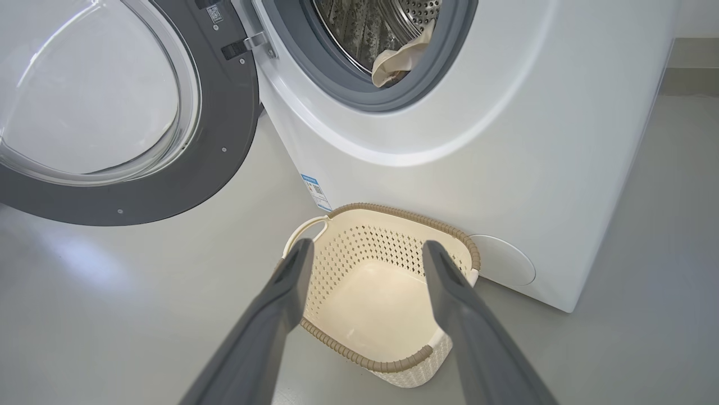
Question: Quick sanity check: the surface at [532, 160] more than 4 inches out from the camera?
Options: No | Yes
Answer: Yes

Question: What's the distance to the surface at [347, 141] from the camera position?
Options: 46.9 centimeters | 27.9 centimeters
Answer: 46.9 centimeters

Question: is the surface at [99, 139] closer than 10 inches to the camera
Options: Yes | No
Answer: No

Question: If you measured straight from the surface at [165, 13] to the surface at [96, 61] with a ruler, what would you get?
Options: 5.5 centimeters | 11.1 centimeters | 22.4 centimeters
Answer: 11.1 centimeters

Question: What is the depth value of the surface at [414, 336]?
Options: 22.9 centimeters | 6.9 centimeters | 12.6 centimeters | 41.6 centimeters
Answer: 41.6 centimeters

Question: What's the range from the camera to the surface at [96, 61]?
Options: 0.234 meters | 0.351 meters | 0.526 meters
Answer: 0.351 meters

